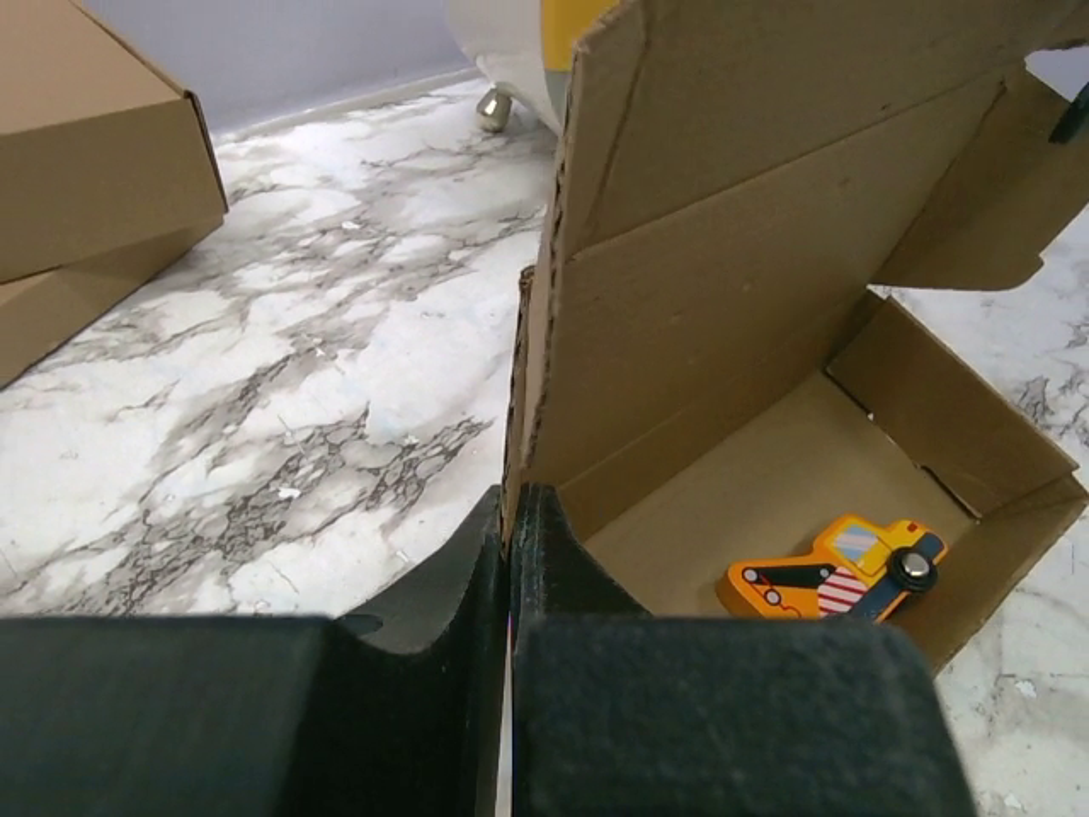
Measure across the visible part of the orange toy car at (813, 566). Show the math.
Actual size ≈ 7.2 cm
Edges: (734, 564), (937, 570)
Size in pixels = √((937 − 734)² + (570 − 564)²) = 203 px
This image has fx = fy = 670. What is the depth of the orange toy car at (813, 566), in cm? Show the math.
Depth = focal length × actual size ÷ size in pixels = 670 × 7.2 ÷ 203 = 23.8 cm
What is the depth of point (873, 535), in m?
0.241
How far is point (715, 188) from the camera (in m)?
0.120
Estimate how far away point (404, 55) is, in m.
0.570
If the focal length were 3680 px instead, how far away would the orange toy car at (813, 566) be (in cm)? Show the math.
Depth = focal length × actual size ÷ size in pixels = 3680 × 7.2 ÷ 203 = 130.5 cm
